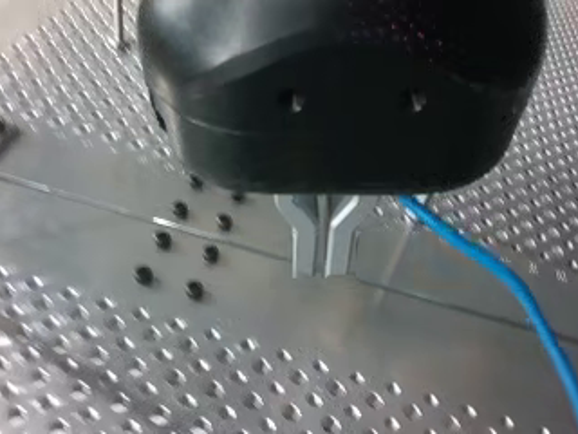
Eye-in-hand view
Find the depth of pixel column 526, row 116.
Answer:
20.9 inches.
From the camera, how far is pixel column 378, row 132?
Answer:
3.4 inches.
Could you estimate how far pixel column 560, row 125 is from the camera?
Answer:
20.9 inches.
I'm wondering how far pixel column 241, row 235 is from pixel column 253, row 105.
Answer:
10.7 inches.
